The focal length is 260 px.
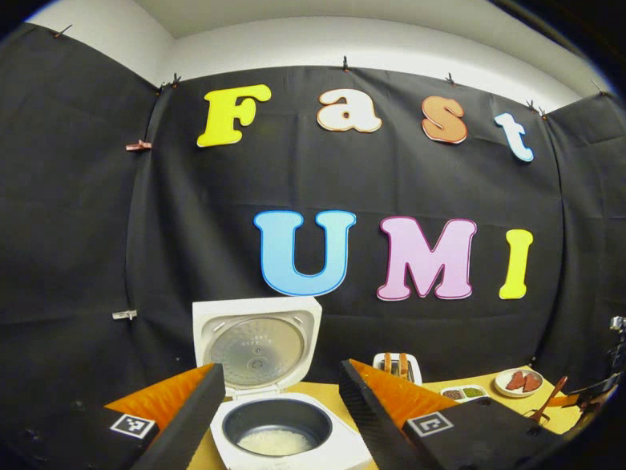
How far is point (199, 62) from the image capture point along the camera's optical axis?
2.946ft

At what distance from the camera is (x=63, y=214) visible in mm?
492

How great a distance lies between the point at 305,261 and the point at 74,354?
85.1 centimetres

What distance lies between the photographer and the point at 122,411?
6.0cm

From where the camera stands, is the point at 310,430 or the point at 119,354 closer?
the point at 310,430

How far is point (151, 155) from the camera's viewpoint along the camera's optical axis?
83.4cm

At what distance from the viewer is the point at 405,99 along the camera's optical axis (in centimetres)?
84.1

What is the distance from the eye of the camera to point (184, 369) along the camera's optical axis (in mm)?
779

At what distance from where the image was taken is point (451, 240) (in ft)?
2.587

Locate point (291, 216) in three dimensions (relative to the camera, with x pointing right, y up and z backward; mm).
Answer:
(-68, 66, -814)

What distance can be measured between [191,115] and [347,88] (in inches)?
24.98

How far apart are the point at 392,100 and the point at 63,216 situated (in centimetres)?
122.8

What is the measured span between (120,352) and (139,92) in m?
1.213

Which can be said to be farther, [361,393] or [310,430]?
[310,430]

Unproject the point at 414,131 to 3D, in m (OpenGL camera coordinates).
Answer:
(0.387, 0.433, -0.828)

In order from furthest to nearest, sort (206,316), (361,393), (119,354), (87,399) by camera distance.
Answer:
(119,354)
(87,399)
(206,316)
(361,393)

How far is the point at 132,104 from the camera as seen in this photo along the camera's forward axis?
0.733 m

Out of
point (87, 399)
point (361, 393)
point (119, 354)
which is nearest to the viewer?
point (361, 393)

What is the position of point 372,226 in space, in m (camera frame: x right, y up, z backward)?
(0.191, 0.031, -0.808)

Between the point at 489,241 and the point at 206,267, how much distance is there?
1.014 meters

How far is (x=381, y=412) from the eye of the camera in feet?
0.265

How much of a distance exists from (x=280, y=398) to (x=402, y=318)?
50.4 cm

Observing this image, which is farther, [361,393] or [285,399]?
[285,399]
